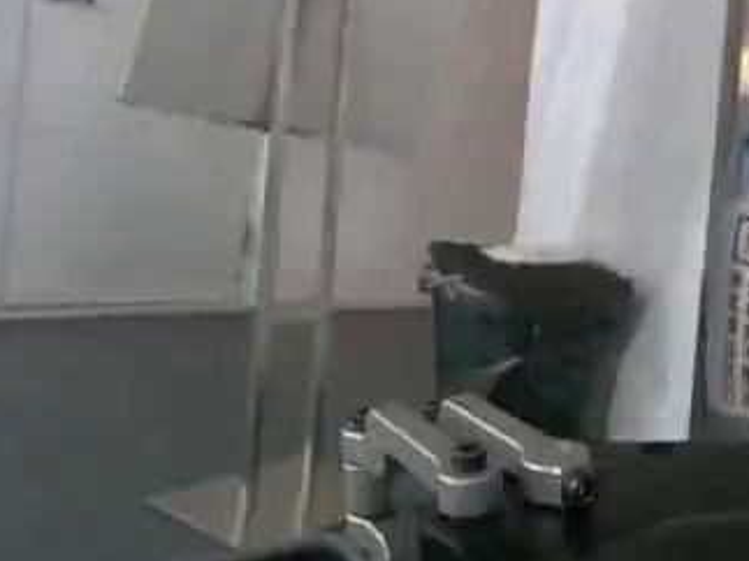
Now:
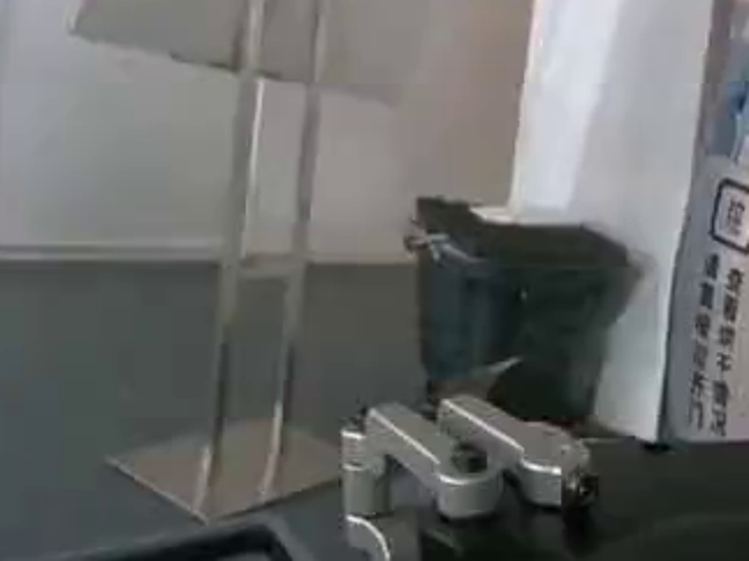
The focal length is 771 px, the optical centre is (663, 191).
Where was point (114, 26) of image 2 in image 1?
[156, 93]
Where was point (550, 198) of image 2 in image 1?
[556, 237]
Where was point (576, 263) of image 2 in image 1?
[582, 297]
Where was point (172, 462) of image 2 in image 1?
[209, 500]
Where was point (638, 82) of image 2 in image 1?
[636, 124]
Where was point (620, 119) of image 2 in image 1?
[620, 159]
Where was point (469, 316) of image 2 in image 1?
[484, 352]
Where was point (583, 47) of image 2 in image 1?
[582, 92]
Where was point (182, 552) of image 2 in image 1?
out of view
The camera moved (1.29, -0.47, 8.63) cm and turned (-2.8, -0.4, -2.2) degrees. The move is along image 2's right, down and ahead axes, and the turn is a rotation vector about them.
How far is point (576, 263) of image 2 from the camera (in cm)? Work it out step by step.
Same point in image 1: (582, 297)
Lens distortion: small
Without the rotation = (582, 297) rotated by (2.8, 0.4, 2.2) degrees = (585, 256)
Parallax in x = 585 - 576 = 9 px, too small to triangulate
Depth by eye ≈ 157.9 cm
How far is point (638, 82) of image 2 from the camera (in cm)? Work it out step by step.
Same point in image 1: (636, 124)
Lens distortion: small
Without the rotation = (636, 124) rotated by (2.8, 0.4, 2.2) degrees = (645, 85)
Parallax in x = 645 - 638 = 7 px, too small to triangulate
Depth by eye ≈ 170.1 cm
